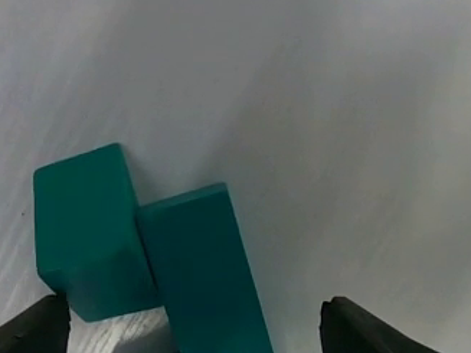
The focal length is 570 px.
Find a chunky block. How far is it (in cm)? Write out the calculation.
Position in the image: (91, 231)
Endpoints: (68, 159), (106, 317)
Apparent size = sqrt((106 - 68)^2 + (317 - 159)^2) = 163 px
True size: about 4.4 cm
Distance from the camera = focal length * true size / apparent size = 570 * 4.4 / 163 = 15.4 cm
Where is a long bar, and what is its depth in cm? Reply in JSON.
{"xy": [213, 316], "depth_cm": 15.2}
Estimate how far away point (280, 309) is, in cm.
16.5
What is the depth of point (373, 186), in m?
0.156
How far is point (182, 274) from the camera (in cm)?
14.8
